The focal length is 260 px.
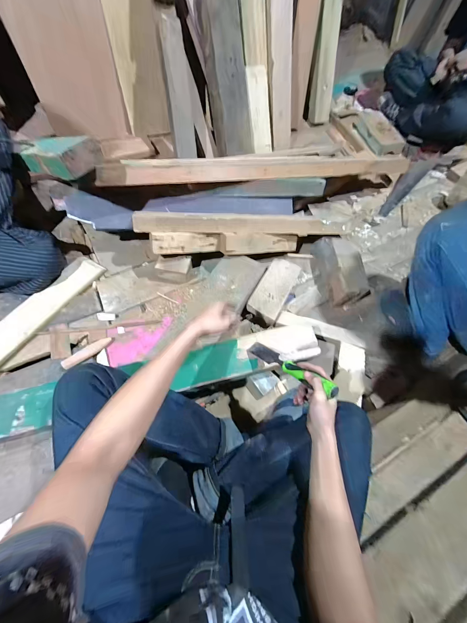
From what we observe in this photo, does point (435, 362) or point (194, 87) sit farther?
point (194, 87)

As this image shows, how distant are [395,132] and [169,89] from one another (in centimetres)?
129.2

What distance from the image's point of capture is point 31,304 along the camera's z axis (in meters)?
0.85

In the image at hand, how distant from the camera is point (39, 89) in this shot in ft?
3.63

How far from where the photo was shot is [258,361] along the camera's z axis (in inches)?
26.28

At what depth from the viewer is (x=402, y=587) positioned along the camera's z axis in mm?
514

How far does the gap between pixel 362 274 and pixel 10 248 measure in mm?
1126

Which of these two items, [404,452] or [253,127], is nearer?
[404,452]

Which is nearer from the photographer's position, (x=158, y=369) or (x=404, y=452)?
(x=158, y=369)

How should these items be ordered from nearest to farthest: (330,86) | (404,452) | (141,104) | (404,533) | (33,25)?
(404,533) → (404,452) → (33,25) → (141,104) → (330,86)

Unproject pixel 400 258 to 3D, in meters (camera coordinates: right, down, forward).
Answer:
(0.703, -0.221, 1.079)

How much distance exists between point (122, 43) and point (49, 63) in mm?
319

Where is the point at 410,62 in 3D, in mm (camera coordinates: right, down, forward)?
(979, -1381, 1421)

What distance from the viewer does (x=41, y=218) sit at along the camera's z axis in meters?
1.05

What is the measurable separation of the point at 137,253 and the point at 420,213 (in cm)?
131.7

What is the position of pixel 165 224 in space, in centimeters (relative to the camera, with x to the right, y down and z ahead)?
(-22.2, -28.4, 83.3)

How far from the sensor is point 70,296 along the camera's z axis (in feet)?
2.88

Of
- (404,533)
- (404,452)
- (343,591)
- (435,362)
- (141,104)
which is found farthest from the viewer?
(141,104)

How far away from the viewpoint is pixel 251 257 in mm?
932

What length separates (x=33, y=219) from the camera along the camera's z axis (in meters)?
1.03

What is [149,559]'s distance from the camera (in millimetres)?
396

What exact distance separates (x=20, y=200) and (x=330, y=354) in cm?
132.2

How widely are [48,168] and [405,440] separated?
3.799 feet
